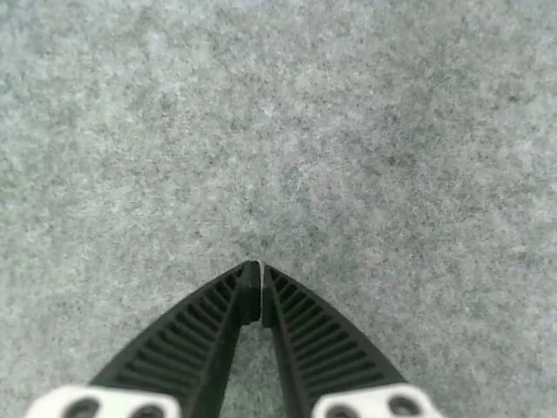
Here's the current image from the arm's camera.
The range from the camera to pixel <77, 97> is 6.3 inches.
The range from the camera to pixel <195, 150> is 6.3 inches.
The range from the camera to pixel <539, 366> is 6.0 inches.
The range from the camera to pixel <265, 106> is 6.4 inches.
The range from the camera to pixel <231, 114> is 6.3 inches.
